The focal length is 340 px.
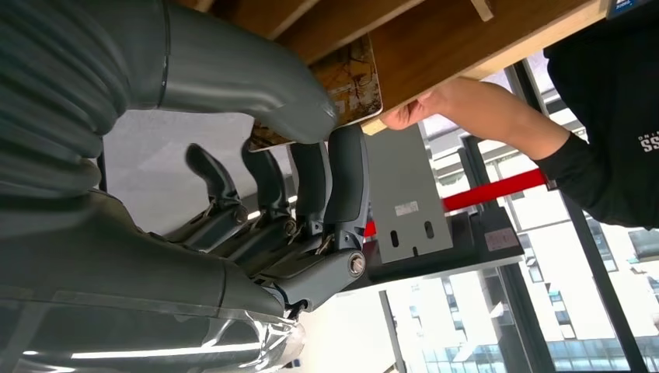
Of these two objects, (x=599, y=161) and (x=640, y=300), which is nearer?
(x=599, y=161)

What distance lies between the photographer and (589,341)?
8.835 feet

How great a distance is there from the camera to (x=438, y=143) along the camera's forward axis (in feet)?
10.967

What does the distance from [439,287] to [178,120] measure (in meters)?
3.052

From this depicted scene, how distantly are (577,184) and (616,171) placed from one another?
0.199ft

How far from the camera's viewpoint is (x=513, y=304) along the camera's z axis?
2.953m

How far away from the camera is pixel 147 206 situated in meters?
3.080

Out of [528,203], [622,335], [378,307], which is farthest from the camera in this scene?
[378,307]

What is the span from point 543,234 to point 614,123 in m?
2.871

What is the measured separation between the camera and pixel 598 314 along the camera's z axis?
2.690 meters

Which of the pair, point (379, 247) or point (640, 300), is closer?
point (379, 247)

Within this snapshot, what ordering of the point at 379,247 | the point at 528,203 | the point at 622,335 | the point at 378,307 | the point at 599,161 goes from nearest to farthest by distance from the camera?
the point at 599,161 → the point at 379,247 → the point at 622,335 → the point at 528,203 → the point at 378,307

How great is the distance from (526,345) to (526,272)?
0.621 m

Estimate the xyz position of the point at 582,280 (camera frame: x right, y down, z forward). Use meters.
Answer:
(2.130, 0.759, 2.788)

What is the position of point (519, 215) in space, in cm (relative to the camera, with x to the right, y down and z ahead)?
(181.5, 23.8, 317.6)

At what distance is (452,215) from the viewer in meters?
1.059

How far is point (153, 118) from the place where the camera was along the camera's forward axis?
1.795 metres

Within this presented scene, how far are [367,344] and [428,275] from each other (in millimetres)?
2814

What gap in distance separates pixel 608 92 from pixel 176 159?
2.321m

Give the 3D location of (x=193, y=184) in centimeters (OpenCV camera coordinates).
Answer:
(-114.3, -5.2, 282.5)

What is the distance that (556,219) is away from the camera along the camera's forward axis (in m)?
2.999

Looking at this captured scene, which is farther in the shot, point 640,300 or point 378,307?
point 378,307

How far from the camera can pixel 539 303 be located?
2.923 m
